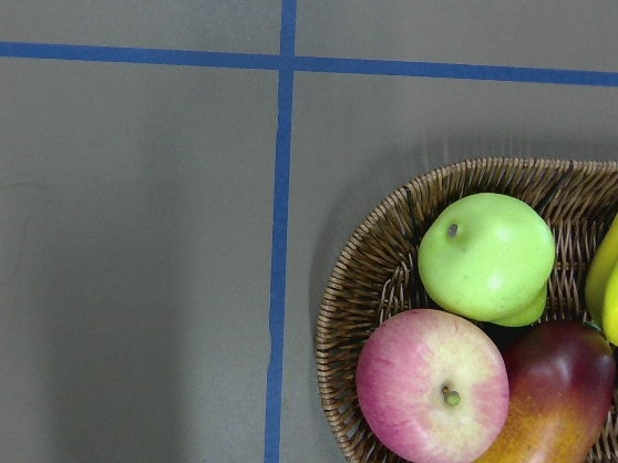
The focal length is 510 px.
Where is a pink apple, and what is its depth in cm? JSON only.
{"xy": [432, 374], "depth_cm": 27.3}
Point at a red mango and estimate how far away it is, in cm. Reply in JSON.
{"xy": [559, 363], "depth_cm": 28.7}
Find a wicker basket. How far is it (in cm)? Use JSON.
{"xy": [372, 285], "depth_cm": 33.6}
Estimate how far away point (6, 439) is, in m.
0.333
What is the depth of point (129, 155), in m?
0.343
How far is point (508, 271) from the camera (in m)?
0.277
